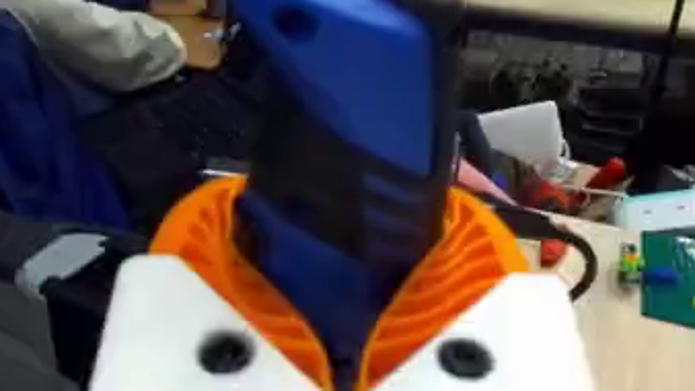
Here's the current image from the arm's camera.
deeper object, pixel [646, 36] vs pixel [687, 299] ... Pixel [646, 36]
viewer distance to pixel [126, 143] ... 3.5 ft
d(pixel [646, 36], pixel [126, 143]) ... 5.2 ft
est. distance pixel [521, 11] to pixel [116, 120] ... 4.6 ft
pixel [521, 11] distance to camera ... 7.1 ft
distance from camera to pixel [7, 68] ... 4.6 ft
